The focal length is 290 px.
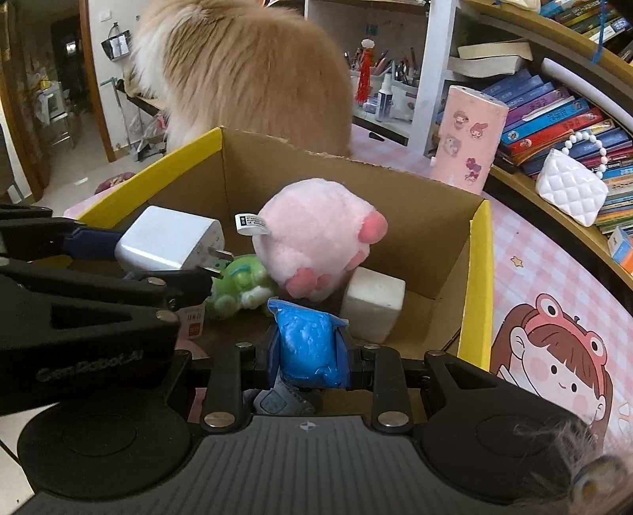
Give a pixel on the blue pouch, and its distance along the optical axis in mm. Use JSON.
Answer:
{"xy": [306, 344], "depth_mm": 128}

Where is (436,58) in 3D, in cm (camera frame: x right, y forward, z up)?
(21.8, 37.0, 34.2)

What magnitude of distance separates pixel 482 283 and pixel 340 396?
12.3cm

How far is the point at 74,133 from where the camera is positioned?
7.185 feet

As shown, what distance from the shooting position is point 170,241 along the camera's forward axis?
141mm

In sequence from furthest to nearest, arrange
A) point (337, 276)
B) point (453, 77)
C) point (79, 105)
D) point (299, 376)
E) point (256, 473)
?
point (79, 105)
point (453, 77)
point (337, 276)
point (299, 376)
point (256, 473)

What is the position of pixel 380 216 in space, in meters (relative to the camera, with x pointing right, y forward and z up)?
(0.050, 0.193, 0.032)

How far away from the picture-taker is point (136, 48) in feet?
0.892

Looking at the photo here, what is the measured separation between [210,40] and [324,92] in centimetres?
15.2

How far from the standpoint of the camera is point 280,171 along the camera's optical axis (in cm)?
24.5

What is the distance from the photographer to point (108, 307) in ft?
0.224

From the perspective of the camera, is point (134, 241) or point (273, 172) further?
point (273, 172)

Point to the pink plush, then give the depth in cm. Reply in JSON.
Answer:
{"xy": [316, 234], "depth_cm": 18.0}

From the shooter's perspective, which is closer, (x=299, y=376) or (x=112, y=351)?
(x=112, y=351)

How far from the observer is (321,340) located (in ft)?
0.426

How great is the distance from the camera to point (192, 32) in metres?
0.249

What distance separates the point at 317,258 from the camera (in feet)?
0.595

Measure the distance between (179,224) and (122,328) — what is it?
94mm

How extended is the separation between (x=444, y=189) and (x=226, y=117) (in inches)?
9.52
